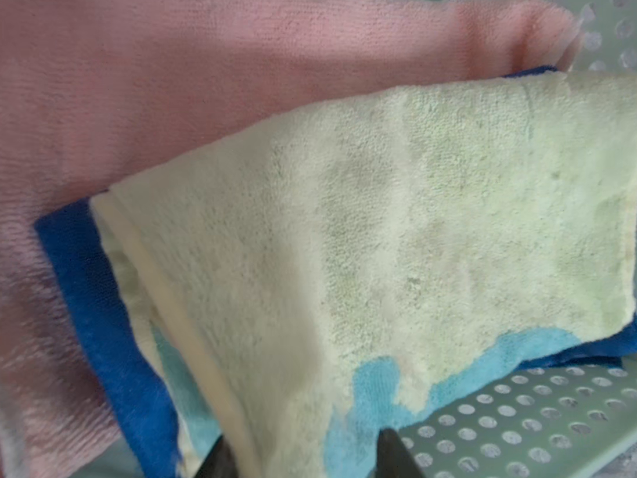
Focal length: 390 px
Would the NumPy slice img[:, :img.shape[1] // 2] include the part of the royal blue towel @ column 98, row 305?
Yes.
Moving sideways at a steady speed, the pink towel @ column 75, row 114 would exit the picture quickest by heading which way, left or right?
Left.
